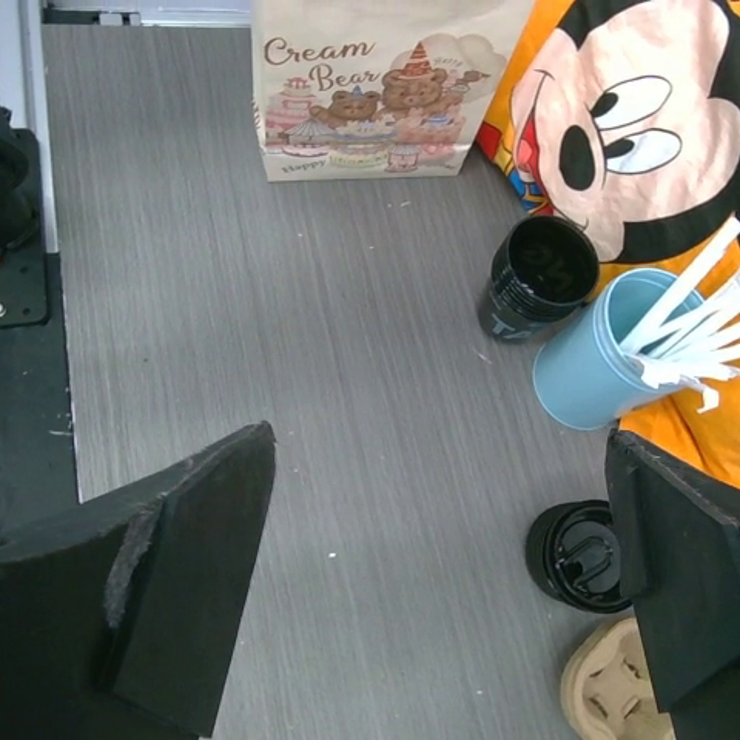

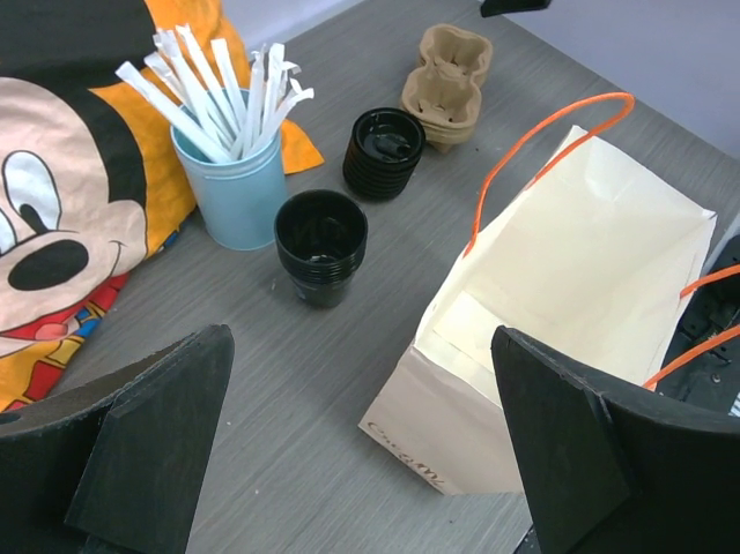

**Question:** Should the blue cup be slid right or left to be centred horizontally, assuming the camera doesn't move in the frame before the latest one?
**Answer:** left

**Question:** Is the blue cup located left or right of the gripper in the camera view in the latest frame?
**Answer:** left

